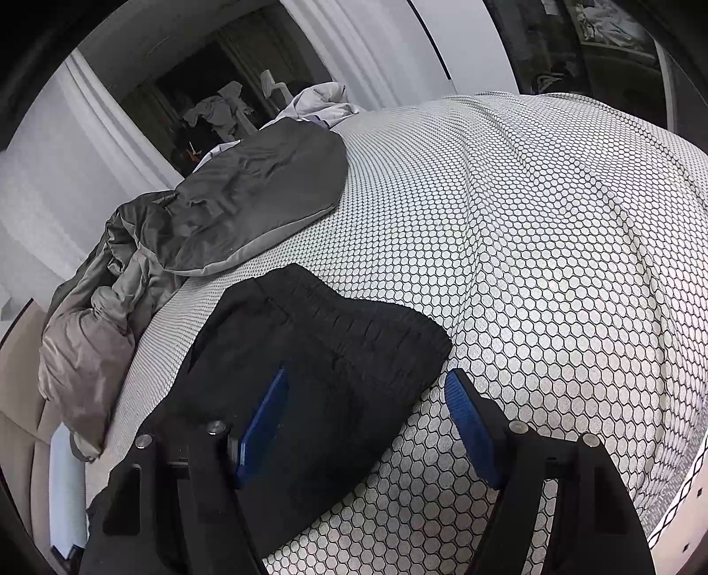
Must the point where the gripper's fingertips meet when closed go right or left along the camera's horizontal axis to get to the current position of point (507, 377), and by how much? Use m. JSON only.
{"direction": "right", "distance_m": 0.079}

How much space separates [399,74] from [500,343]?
2.08 meters

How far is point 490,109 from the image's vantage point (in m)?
0.34

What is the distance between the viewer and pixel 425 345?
0.17 m

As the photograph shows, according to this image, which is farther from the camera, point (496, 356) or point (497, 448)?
point (496, 356)

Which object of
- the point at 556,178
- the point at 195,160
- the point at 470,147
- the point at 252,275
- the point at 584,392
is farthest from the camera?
the point at 195,160

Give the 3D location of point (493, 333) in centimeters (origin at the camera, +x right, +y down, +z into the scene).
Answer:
(8.0, 2.0, 15.6)

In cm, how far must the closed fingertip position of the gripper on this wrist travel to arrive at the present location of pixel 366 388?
4.8

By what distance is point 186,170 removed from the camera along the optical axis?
7.595ft

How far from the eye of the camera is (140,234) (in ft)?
1.78

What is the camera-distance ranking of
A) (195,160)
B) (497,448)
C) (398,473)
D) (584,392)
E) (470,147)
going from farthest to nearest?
(195,160) > (470,147) > (398,473) > (584,392) > (497,448)

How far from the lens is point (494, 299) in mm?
170

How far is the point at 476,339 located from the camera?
16.1 cm

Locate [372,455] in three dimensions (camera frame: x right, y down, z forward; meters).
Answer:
(0.004, 0.100, 0.156)

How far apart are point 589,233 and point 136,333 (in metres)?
1.05

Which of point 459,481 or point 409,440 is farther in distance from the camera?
point 409,440

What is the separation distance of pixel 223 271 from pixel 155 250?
0.24m

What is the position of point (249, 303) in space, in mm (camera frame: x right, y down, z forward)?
(-127, 3, 277)

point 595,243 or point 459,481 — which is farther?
point 595,243

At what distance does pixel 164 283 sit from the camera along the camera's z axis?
67.4cm

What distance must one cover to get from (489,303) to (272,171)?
2.226 feet

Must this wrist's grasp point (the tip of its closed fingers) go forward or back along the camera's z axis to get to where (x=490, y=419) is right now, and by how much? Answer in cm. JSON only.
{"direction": "back", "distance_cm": 5.2}

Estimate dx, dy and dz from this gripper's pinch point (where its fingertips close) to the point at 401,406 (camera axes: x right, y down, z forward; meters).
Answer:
(0.021, 0.030, 0.031)

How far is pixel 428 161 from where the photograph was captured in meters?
0.35

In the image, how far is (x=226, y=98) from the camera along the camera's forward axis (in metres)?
2.49

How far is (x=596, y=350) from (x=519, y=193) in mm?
167

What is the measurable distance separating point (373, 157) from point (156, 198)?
2.491 ft
